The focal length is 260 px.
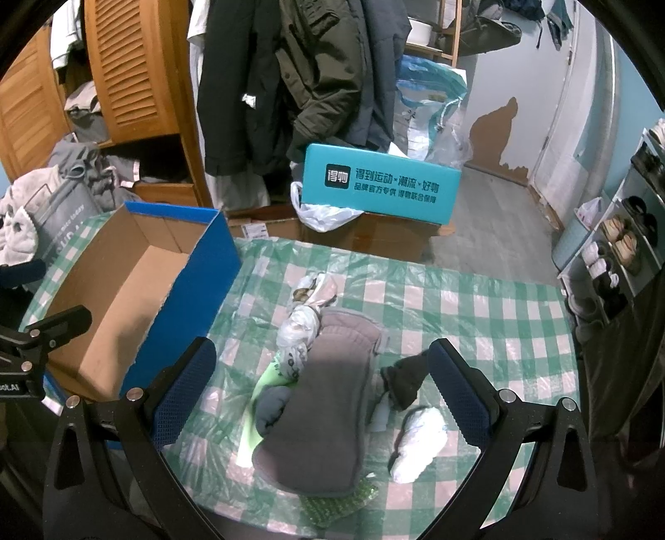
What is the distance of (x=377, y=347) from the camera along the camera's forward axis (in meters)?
0.278

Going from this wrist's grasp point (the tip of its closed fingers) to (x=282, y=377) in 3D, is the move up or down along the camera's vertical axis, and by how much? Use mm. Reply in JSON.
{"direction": "down", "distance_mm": 92}

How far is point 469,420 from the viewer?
0.062 m

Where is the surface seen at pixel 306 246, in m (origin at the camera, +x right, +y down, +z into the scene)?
(-0.025, -0.035, 0.398)

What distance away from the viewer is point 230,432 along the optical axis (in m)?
0.233

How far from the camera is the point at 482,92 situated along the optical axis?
3.285 ft

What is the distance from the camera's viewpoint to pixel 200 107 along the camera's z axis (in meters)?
0.493

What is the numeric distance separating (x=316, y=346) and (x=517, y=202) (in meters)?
1.615

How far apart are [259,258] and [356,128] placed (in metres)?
0.354

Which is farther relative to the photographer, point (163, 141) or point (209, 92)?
point (163, 141)

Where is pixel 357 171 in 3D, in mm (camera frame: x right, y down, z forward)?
(74, -203, 505)

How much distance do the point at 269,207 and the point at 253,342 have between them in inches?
23.96

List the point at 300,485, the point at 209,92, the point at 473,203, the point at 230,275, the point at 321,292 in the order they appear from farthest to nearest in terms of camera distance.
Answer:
the point at 473,203, the point at 209,92, the point at 230,275, the point at 321,292, the point at 300,485

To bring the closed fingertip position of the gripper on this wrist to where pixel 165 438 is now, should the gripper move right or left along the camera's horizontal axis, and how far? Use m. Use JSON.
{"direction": "left", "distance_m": 0.050}

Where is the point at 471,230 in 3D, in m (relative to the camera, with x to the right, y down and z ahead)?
(0.677, -0.175, 1.017)

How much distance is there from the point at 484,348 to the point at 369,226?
1.258 feet

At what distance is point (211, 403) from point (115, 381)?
17.3cm

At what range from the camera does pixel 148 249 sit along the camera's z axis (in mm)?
410

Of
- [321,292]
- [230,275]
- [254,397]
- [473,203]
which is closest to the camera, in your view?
[254,397]

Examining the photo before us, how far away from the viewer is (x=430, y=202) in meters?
0.522

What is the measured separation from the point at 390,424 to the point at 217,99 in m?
0.705

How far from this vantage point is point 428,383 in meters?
0.292

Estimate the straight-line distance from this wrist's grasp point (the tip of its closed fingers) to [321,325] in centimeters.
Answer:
16.2

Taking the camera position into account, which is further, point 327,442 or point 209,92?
point 209,92

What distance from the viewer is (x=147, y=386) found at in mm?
191

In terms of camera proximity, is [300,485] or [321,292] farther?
[321,292]

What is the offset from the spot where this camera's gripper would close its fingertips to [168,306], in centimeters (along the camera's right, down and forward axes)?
(-15.4, 0.1, 9.3)
